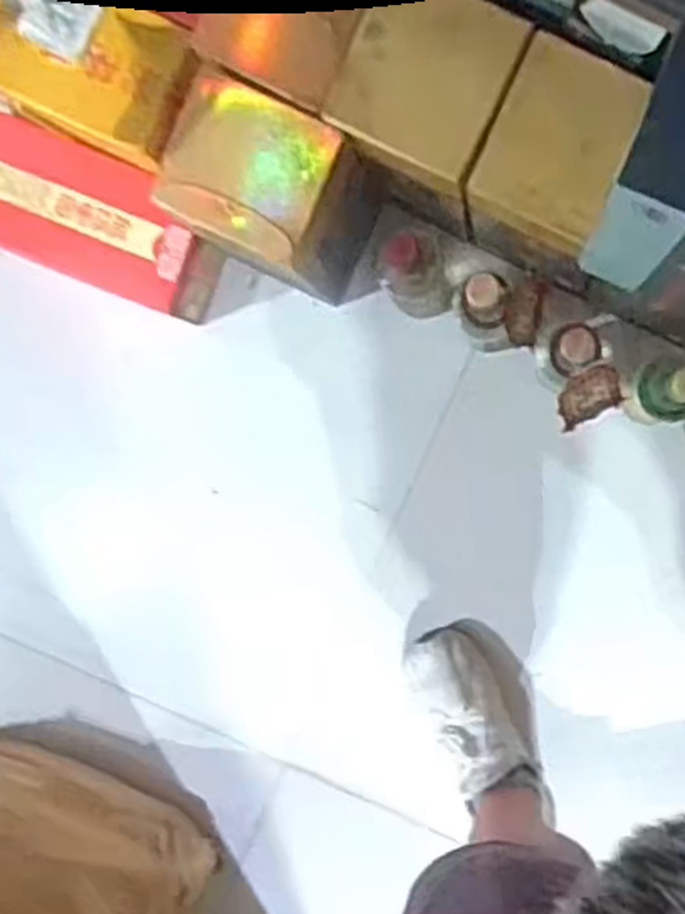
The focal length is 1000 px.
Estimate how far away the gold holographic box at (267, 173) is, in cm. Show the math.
Edge pixels: (170, 138), (372, 235)
Real size ≈ 21.6 cm
Apparent size = √((372 - 170)² + (235 - 138)²) = 224 px
Depth = focal length · real size / apparent size = 1000 · 21.6 / 224 = 96.4 cm
